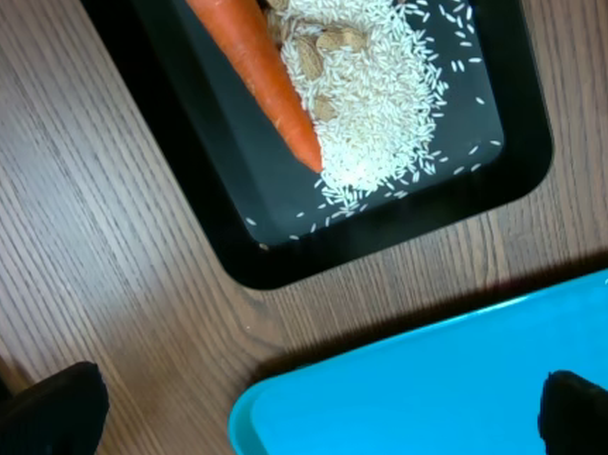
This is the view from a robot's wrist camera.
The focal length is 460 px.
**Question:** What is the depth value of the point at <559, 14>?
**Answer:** 24.3 centimeters.

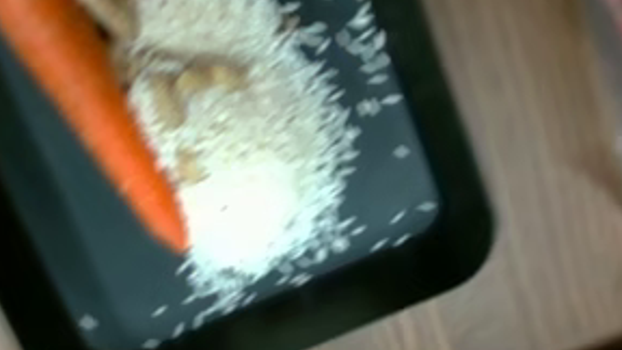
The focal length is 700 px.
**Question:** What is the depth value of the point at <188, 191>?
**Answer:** 27.9 centimeters.

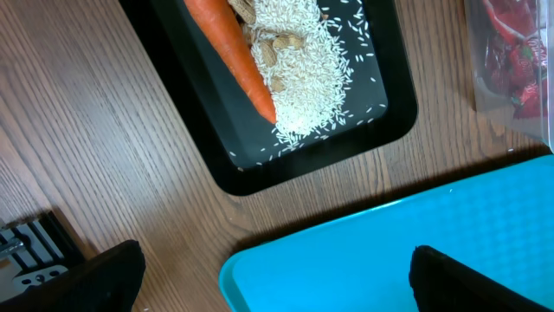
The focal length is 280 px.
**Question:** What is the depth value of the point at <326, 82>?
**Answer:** 25.7 centimeters.

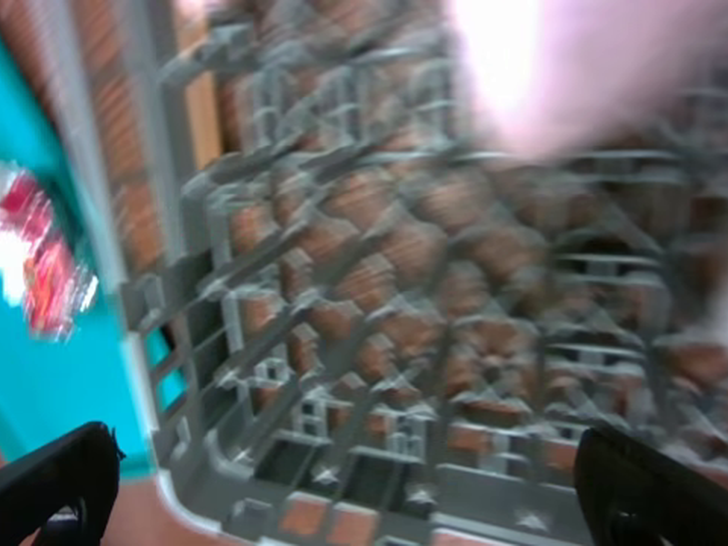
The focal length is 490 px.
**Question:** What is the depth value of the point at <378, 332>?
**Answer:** 32.2 centimeters.

